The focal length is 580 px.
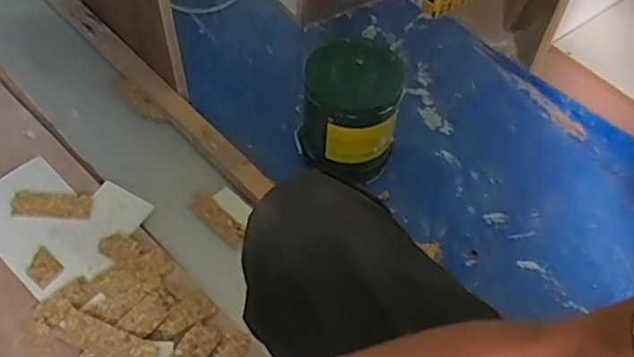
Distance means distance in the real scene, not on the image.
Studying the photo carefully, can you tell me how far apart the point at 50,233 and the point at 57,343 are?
7.05 inches

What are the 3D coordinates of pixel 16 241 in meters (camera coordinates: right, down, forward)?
(-0.455, 0.095, 0.894)

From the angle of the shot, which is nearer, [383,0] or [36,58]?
[36,58]

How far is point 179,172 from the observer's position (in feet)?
3.486

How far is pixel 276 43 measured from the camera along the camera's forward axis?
138.3cm

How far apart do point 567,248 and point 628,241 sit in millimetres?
129

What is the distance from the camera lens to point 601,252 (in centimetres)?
108.2

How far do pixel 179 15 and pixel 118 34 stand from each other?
17.2cm

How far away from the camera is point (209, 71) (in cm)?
126.9

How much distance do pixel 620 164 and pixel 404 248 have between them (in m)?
0.953

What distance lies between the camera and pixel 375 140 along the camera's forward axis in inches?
41.85

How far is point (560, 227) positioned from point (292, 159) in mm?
540

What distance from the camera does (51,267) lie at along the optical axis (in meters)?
0.867

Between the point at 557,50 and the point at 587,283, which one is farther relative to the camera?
the point at 557,50

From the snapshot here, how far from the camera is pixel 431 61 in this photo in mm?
1444

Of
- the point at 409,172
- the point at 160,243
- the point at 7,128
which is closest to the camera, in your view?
the point at 160,243

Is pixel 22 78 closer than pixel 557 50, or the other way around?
pixel 22 78

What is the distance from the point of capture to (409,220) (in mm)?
1075

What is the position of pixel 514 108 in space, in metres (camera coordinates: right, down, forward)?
(0.476, -0.169, 1.372)

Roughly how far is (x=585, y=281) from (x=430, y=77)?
61.8 cm

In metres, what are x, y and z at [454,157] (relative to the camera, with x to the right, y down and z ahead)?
(0.289, -0.043, 1.195)

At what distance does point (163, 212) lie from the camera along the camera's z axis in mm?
976

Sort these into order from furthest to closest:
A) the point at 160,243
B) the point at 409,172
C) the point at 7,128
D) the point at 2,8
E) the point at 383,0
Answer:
the point at 383,0
the point at 2,8
the point at 409,172
the point at 7,128
the point at 160,243
